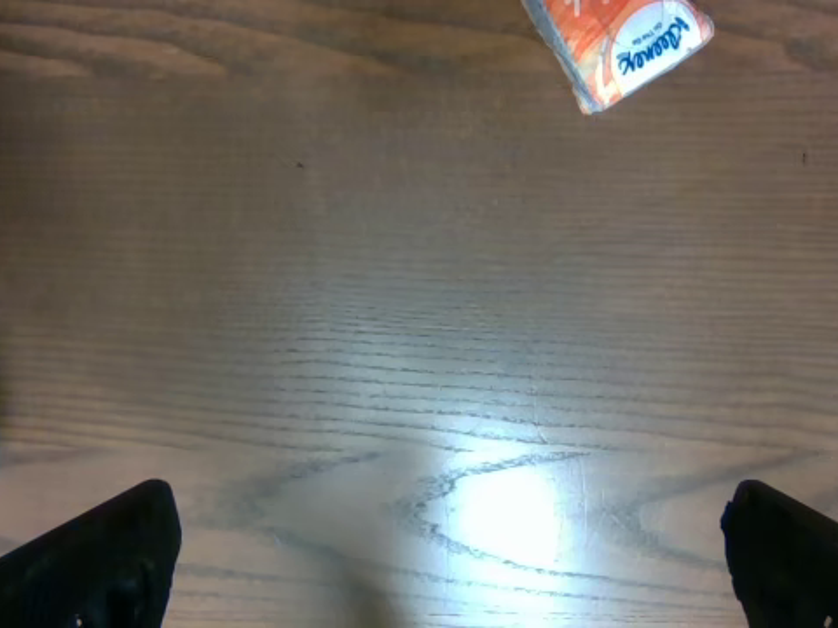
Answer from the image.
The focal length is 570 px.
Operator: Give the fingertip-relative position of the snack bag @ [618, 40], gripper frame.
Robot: It's 0.066 m to the right, 0.072 m up and 0.166 m forward.
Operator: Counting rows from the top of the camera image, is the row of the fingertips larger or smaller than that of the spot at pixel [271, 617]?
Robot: The row number is smaller for the fingertips.
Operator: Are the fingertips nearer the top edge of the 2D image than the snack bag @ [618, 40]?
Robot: No.
